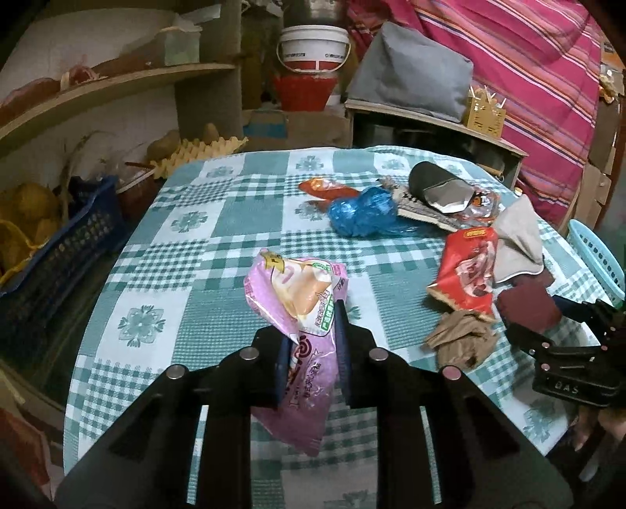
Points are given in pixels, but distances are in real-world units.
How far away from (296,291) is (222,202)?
0.795 feet

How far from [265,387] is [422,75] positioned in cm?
100.5

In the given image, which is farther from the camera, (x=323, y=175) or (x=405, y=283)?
(x=323, y=175)

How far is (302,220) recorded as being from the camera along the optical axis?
0.279 metres

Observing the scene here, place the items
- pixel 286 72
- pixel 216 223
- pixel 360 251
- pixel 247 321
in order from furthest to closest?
pixel 286 72 > pixel 216 223 > pixel 360 251 > pixel 247 321

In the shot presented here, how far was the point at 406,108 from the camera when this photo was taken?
786 millimetres

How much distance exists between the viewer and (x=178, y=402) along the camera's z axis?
0.164 feet

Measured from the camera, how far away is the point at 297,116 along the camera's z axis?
683 millimetres

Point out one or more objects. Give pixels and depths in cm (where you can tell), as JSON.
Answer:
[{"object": "dark blue crate", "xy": [59, 251]}, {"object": "pink snack wrapper", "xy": [297, 282], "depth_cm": 11.3}, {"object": "checked tablecloth", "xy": [219, 219], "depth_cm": 27.8}, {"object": "orange wrapper", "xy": [325, 188], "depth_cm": 25.9}]

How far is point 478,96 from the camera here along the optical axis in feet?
2.100

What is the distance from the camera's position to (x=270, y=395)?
6.1 cm

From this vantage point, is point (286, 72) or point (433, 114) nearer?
point (433, 114)

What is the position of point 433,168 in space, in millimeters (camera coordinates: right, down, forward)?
(156, -105, 272)

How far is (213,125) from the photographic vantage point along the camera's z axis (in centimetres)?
65.4

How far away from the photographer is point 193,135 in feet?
2.406

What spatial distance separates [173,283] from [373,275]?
18.6 cm

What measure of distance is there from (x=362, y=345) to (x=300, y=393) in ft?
0.116

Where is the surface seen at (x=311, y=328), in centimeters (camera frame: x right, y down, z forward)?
(-0.1, 3.4, 10.0)
